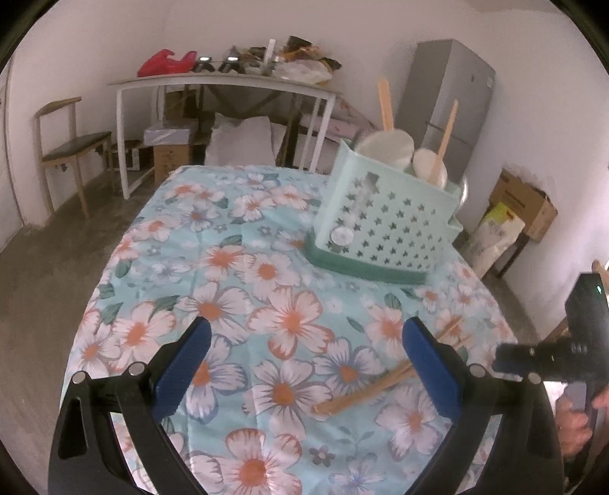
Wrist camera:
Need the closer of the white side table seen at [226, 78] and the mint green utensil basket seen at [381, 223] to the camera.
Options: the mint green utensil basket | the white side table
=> the mint green utensil basket
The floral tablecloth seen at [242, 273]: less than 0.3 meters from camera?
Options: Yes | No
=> Yes
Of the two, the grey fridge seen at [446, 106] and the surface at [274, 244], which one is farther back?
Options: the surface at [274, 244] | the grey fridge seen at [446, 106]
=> the grey fridge seen at [446, 106]
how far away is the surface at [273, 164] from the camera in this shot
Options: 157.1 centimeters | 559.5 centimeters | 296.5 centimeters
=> 157.1 centimeters
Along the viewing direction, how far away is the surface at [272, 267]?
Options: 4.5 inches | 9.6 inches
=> 9.6 inches
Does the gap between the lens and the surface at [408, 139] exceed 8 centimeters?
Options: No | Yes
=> Yes
